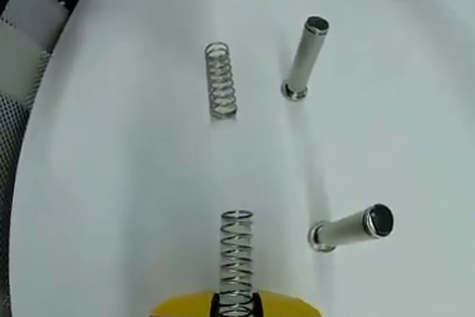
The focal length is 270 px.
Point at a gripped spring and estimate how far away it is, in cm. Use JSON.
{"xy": [236, 252], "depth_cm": 12.9}
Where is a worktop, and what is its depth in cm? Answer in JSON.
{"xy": [128, 258], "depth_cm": 12.9}
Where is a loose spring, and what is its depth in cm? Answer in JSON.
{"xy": [219, 78], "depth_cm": 16.1}
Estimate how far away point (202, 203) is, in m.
0.138
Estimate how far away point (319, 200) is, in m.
0.139
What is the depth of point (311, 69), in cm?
13.6
